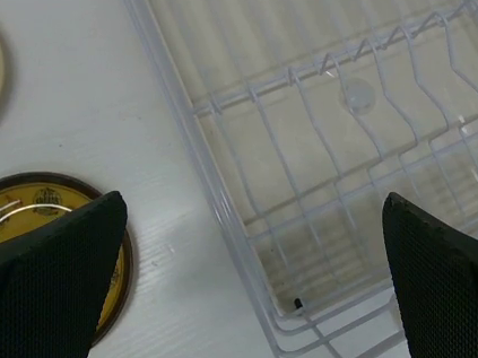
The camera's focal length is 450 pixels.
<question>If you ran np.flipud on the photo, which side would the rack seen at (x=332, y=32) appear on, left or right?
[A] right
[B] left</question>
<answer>A</answer>
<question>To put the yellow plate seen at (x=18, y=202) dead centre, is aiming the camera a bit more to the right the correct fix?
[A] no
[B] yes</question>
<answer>A</answer>
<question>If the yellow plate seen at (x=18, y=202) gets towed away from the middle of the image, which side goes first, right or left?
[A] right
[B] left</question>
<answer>B</answer>
